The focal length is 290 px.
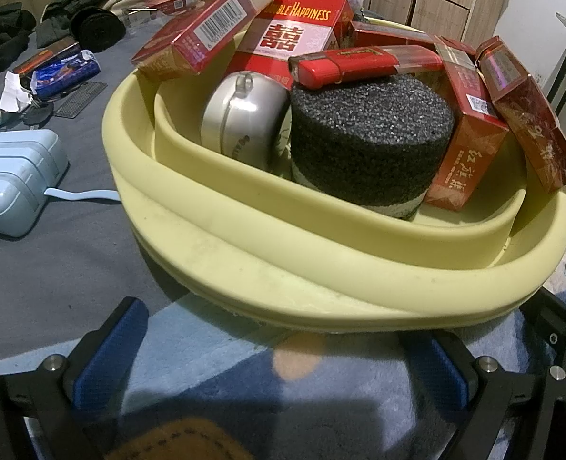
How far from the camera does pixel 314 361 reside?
9.4 cm

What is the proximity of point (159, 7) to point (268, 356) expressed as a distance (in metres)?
0.421

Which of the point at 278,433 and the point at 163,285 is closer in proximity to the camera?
the point at 278,433

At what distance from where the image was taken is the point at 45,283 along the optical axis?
10.2 centimetres

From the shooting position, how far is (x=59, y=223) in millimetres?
121

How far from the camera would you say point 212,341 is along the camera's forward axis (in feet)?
0.314

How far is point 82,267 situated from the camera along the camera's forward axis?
10.9 cm

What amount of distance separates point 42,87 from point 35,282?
8.15 inches

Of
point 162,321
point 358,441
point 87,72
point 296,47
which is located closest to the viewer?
point 358,441

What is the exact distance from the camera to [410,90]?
99 millimetres

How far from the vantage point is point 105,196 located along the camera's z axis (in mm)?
130

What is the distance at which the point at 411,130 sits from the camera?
86 millimetres

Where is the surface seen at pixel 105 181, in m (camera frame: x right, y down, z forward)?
(-0.097, -0.025, 0.137)

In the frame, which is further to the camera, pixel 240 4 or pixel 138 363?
pixel 240 4

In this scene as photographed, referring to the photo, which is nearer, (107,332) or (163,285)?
(107,332)

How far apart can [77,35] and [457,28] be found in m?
1.730

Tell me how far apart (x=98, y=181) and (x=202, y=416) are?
0.129m

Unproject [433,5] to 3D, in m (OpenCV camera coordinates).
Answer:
(0.886, -1.254, 1.124)

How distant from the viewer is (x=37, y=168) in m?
0.116

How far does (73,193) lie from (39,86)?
17.1 centimetres

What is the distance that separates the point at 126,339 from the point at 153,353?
1.2 centimetres

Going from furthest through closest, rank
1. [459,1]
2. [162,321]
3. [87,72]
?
1. [459,1]
2. [87,72]
3. [162,321]

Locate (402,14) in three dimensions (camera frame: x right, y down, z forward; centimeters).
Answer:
(75.6, -129.6, 131.3)
